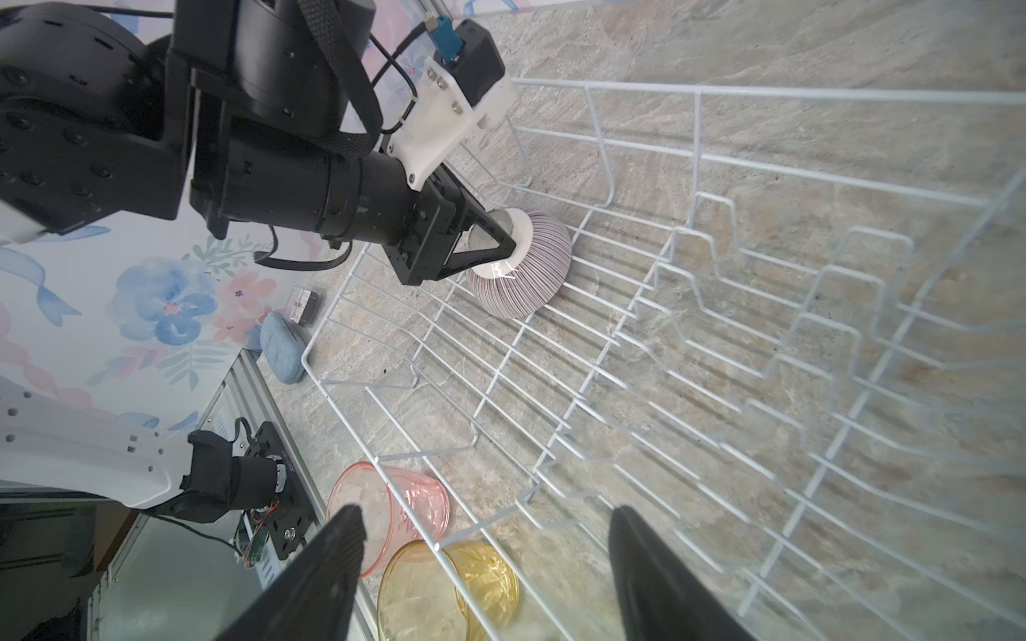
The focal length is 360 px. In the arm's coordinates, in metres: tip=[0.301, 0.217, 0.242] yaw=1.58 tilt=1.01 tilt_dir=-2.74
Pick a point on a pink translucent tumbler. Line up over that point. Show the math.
Pink translucent tumbler: at (358, 488)
Going straight down, the gripper lands at: (639, 504)
Error right in the picture ≈ -0.319 m
Error up in the picture ≈ 0.015 m
Picture right, in the arm's axes = (cos(yaw), sin(yaw)) = (cos(1.58), sin(1.58)) = (-0.009, 1.000)
Picture up, in the arm's axes = (-sin(yaw), cos(yaw)) = (-1.000, -0.009)
Move = error right × picture right + error up × picture up = -0.319 × (-0.009, 1.000) + 0.015 × (-1.000, -0.009) = (-0.012, -0.319) m
Target = tip + move = (0.301, 0.217) + (-0.012, -0.319) = (0.289, -0.102) m
Distance to move = √((-0.012)² + (-0.319)²) = 0.319 m
Lined up to begin with (within 0.02 m)? 0.319 ≥ 0.02, so no
